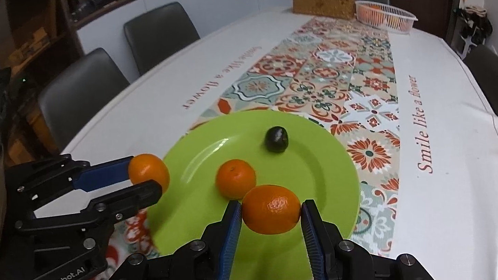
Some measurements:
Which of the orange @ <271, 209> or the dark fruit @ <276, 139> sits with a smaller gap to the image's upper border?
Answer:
the dark fruit
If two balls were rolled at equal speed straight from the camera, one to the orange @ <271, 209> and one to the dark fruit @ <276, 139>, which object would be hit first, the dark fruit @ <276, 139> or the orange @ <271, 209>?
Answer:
the orange
